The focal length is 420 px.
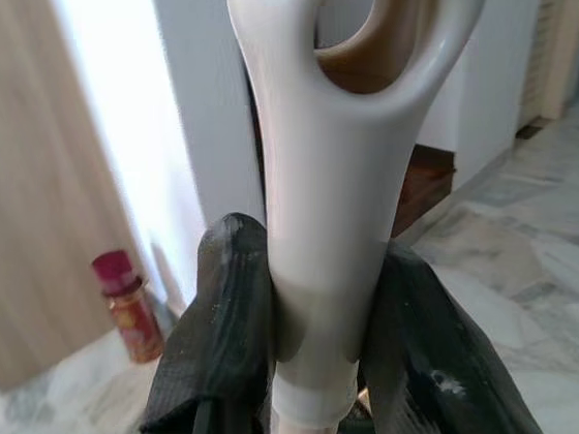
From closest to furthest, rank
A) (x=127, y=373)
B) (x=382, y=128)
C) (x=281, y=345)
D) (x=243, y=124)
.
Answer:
1. (x=382, y=128)
2. (x=281, y=345)
3. (x=243, y=124)
4. (x=127, y=373)

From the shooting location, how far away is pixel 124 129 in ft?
2.865

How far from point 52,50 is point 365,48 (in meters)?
1.062

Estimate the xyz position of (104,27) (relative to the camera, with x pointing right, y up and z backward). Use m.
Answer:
(-0.335, 0.345, -0.760)

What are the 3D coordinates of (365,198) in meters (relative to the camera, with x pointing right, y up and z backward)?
(0.011, 0.003, -0.063)

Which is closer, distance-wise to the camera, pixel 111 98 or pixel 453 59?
pixel 453 59

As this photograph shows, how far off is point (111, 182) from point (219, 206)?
0.425 metres

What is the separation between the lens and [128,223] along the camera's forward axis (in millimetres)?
1133

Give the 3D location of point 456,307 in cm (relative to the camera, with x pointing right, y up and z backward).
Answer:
(2.9, -1.6, -7.4)

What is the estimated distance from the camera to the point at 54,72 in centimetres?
93.2

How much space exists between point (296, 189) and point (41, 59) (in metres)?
1.061

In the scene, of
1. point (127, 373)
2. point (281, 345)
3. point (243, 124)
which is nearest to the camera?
point (281, 345)

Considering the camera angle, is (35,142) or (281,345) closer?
(281,345)

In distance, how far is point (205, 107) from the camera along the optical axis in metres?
0.741

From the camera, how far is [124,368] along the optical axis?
109.2cm

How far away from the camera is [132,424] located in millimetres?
945

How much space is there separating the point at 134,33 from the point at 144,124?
16.9 centimetres

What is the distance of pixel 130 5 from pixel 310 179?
28.73 inches

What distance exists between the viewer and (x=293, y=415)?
98 millimetres

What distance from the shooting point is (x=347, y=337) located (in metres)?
0.081

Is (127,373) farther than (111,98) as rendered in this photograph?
Yes

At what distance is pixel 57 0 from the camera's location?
0.856 m

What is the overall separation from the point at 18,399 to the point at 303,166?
1271 mm
